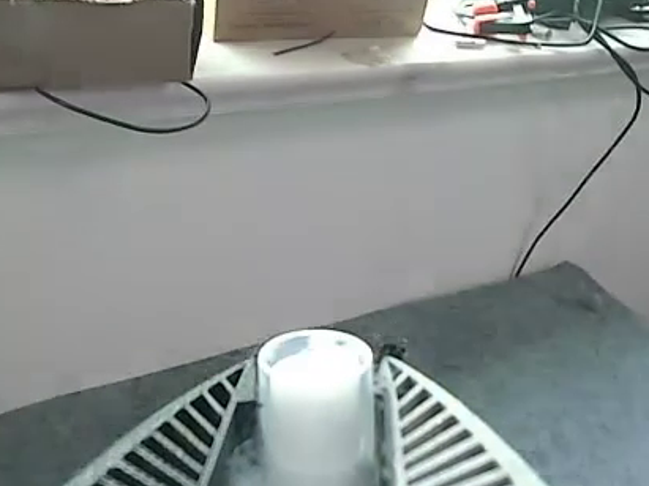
**Question:** Need depth of the point at <382, 152> from the camera. No need to be exact. Write numbers in words.
**Answer:** sixty-one centimetres

**Question:** Need depth of the point at <422, 239> from the camera. No need to be exact. Write numbers in words.
**Answer:** sixty-nine centimetres

**Question:** Need depth of the point at <375, 303> from the camera. No need to be exact. Write numbers in words.
**Answer:** seventy centimetres

**Question:** Need depth of the point at <619, 377> from the camera. No need to be exact. Write numbers in words.
**Answer:** sixty-six centimetres

**Question:** Need depth of the point at <27, 71> from the camera. No need to be exact. Write numbers in words.
**Answer:** thirty-nine centimetres

